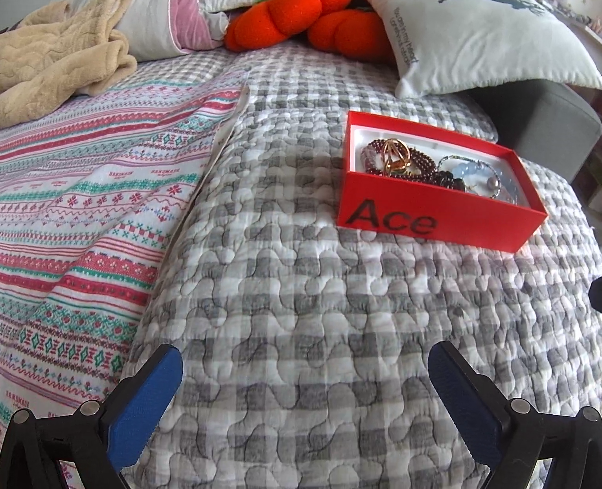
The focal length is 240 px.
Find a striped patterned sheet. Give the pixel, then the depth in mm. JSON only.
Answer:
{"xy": [70, 212], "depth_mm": 302}

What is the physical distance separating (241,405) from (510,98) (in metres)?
0.568

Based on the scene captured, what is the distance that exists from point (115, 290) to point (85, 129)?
416mm

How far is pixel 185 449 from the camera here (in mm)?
127

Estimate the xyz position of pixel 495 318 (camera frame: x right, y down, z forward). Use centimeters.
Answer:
(15.2, 5.7, 18.5)

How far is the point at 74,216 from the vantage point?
0.299m

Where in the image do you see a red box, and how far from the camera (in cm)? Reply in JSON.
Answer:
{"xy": [431, 212], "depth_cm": 20.5}

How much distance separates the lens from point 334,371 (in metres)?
0.161

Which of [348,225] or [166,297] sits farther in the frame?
[348,225]

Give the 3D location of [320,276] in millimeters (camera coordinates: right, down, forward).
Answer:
(14, 23, 204)

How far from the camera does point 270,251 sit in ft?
0.711

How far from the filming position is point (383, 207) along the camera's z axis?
21.1cm

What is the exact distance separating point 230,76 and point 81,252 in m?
0.385

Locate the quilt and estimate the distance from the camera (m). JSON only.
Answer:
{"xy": [306, 306], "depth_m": 0.189}

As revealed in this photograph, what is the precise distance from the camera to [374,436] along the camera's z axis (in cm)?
13.6

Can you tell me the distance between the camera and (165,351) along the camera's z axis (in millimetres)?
96

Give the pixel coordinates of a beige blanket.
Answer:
[50,63]

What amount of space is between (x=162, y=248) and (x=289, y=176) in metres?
0.150

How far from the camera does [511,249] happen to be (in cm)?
22.1

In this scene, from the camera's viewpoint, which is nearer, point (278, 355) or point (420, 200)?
point (278, 355)

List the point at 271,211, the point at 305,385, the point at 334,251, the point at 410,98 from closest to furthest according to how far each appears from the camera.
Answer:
the point at 305,385
the point at 334,251
the point at 271,211
the point at 410,98
